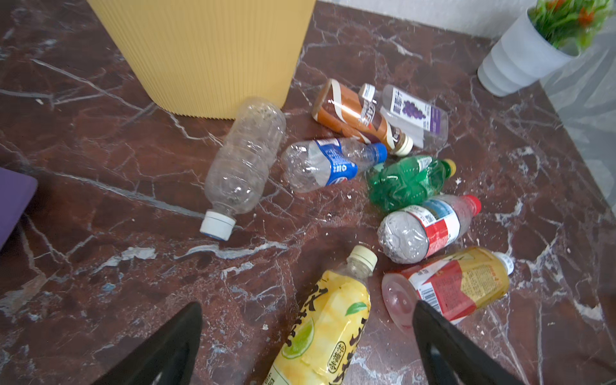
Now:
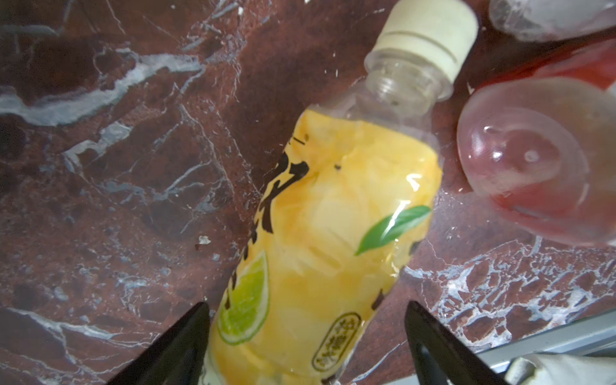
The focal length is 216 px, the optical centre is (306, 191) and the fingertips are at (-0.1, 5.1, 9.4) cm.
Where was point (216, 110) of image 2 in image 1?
[288, 264]
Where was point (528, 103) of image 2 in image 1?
[398, 281]
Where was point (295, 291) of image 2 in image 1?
[324, 330]
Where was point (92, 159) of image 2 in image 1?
[232, 275]
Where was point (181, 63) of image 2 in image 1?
[280, 245]
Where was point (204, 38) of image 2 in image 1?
[290, 239]
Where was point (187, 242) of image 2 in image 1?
[256, 326]
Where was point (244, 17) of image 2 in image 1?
[305, 235]
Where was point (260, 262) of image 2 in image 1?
[309, 322]
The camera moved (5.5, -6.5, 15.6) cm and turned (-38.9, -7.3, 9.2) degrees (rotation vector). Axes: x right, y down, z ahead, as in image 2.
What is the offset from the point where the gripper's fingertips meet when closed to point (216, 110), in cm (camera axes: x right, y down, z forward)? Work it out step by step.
Match in image 1: (288, 264)
Lens distortion: small
With the camera's turn undone = (288, 264) rotated by (38.9, 7.3, -9.2) degrees = (316, 112)
Disparity in x = 316 - 216 = 100 px
Pixels from centre = 316 - 306 = 10 px
Depth = (focal length * move right - pixels from centre * move ahead) / disparity = (216 * 5.5 - 10 * 15.6) / 100 = (1188 - 156) / 100 = 1032 / 100 = 10.3 cm
Right of the camera ~ -4.3 cm
Down from the camera ~ -3.6 cm
From the fingertips = (right, down, depth) - fingertips = (-4.3, -3.6, 10.3) - (-0.1, 5.1, 9.4) = (-4.2, -8.7, 0.9) cm
Between the fingers? no
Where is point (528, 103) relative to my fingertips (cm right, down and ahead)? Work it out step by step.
Match in image 1: (398, 281)
Lens distortion: small
With the camera's turn undone = (398, 281) rotated by (38.9, 7.3, -9.2) degrees = (433, 110)
Disparity in x = 433 - 528 = -95 px
Pixels from centre = 433 - 306 = 127 px
Depth = (focal length * move right - pixels from centre * move ahead) / disparity = (216 * 5.5 - 127 * 15.6) / (-95) = (1188 - 1981.2) / (-95) = -793.2 / (-95) = 8.3 cm
Right of the camera ~ 8.6 cm
Down from the camera ~ -3.2 cm
From the fingertips = (right, down, depth) - fingertips = (8.6, -3.2, 8.3) - (-0.1, 5.1, 9.4) = (8.7, -8.3, -1.1) cm
Between the fingers? no
